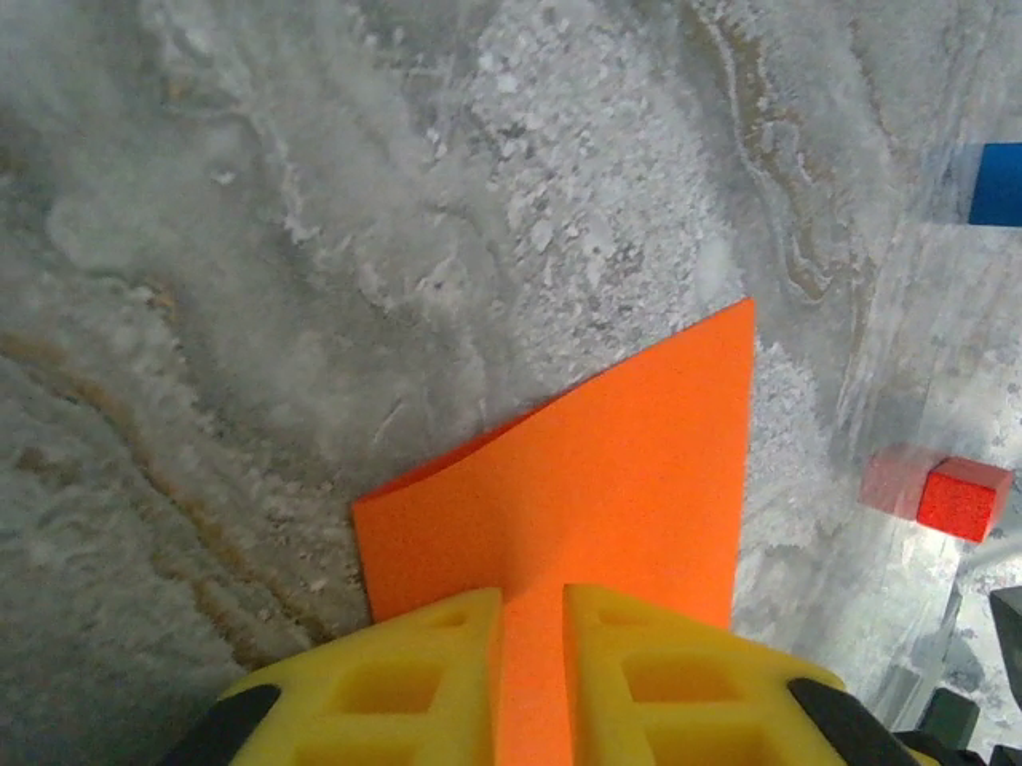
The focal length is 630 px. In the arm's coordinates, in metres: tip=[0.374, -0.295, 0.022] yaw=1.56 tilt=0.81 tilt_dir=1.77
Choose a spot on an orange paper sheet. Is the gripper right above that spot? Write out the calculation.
Orange paper sheet: at (609, 487)
Spot straight below the gripper: (509, 608)
Error right in the picture ≈ 0.024 m
Error up in the picture ≈ 0.011 m
Picture right, in the arm's axes = (cos(yaw), sin(yaw)) = (cos(1.56), sin(1.56)) = (0.011, 1.000)
Picture up, in the arm's axes = (-sin(yaw), cos(yaw)) = (-1.000, 0.011)
Move = error right × picture right + error up × picture up = 0.024 × (0.011, 1.000) + 0.011 × (-1.000, 0.011) = (-0.011, 0.024) m
New position = tip + move = (0.374, -0.295) + (-0.011, 0.024) = (0.363, -0.271) m
Length of the move = √((-0.011)² + 0.024²) = 0.026 m
Lined up (within 0.02 m)? 0.026 ≥ 0.02, so no
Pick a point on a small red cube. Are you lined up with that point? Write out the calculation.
Small red cube: at (963, 503)
Spot straight below the gripper: (509, 608)
Error right in the picture ≈ 0.305 m
Error up in the picture ≈ -0.093 m (measured parallel to the ground, though from here the point appears above the landing spot)
Picture right, in the arm's axes = (cos(yaw), sin(yaw)) = (cos(1.56), sin(1.56)) = (0.011, 1.000)
Picture up, in the arm's axes = (-sin(yaw), cos(yaw)) = (-1.000, 0.011)
Move = error right × picture right + error up × picture up = 0.305 × (0.011, 1.000) + (-0.093) × (-1.000, 0.011) = (0.096, 0.304) m
New position = tip + move = (0.374, -0.295) + (0.096, 0.304) = (0.470, 0.009) m
Length of the move = √(0.096² + 0.304²) = 0.319 m
Lined up (within 0.02 m)? 0.319 ≥ 0.02, so no
